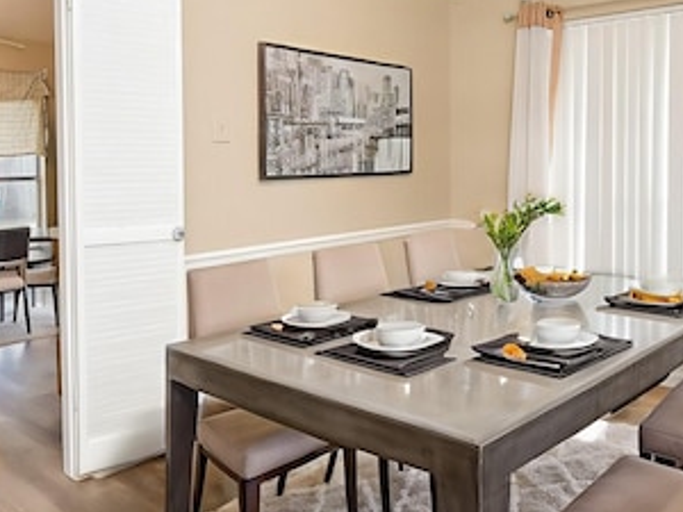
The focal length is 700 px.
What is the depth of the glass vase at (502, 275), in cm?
248.6
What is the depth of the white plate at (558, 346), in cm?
180.8
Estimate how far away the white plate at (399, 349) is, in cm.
186.7
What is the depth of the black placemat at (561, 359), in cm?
173.4
